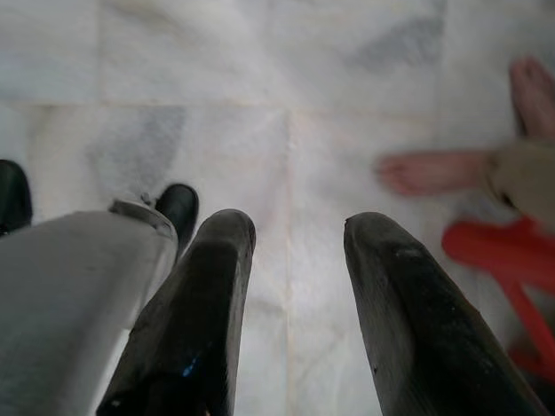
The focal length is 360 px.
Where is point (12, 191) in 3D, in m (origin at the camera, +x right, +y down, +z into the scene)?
(-0.427, -0.027, 0.577)

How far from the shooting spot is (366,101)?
626 mm

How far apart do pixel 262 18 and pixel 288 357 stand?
0.589 m

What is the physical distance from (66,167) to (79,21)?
9.04 inches

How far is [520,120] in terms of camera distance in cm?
73.4

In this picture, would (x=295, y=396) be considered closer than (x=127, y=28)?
No

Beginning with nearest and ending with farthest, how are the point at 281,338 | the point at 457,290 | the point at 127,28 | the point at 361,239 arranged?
the point at 457,290, the point at 361,239, the point at 127,28, the point at 281,338

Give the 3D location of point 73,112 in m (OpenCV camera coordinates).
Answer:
(-0.329, -0.155, 0.574)

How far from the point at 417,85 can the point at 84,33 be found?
0.564m

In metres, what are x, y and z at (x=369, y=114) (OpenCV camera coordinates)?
(0.161, -0.164, 0.631)

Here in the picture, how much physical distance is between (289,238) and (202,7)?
407 millimetres

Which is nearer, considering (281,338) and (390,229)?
(390,229)

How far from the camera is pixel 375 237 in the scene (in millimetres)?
81

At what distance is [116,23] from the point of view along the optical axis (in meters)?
0.562

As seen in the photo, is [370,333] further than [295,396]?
No

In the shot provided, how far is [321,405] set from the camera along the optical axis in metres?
0.679

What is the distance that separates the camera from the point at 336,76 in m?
0.611

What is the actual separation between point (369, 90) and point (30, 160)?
575mm

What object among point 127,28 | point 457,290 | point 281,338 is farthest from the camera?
point 281,338

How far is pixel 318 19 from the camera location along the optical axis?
1.950 feet

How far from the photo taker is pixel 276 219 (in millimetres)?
631

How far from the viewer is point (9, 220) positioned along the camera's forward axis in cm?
57.7

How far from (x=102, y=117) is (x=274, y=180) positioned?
29.9 centimetres
